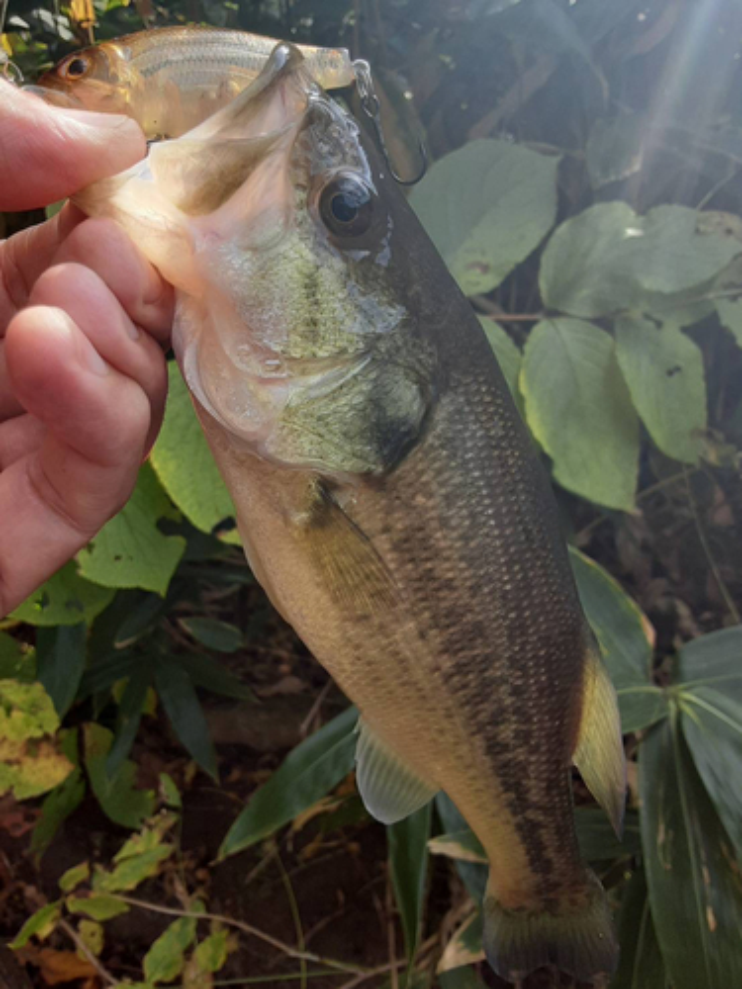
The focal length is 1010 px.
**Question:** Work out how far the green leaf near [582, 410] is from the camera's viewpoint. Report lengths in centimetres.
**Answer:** 34.5cm

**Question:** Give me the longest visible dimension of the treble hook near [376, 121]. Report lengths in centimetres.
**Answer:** 3.2cm

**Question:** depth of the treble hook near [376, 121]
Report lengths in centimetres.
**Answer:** 23.6cm

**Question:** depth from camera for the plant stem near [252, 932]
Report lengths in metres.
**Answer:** 0.452m

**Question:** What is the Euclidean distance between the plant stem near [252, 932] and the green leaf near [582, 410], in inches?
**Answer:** 11.0in

